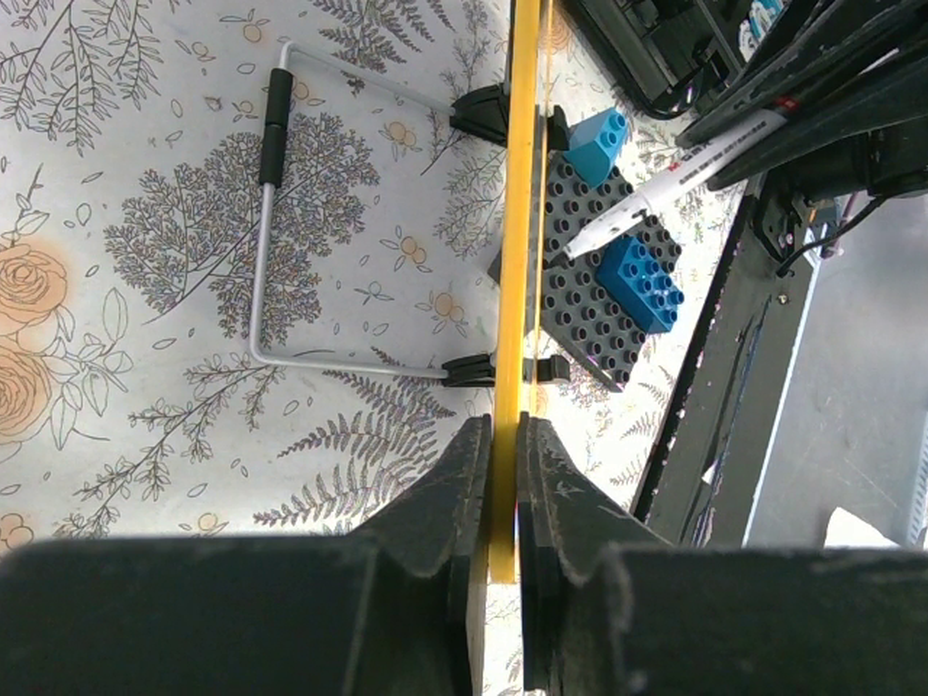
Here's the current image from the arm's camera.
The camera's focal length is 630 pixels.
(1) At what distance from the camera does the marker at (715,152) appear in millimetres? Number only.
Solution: 186
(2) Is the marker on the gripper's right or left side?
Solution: right
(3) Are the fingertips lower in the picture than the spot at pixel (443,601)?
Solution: no
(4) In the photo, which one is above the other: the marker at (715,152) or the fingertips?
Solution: the marker at (715,152)
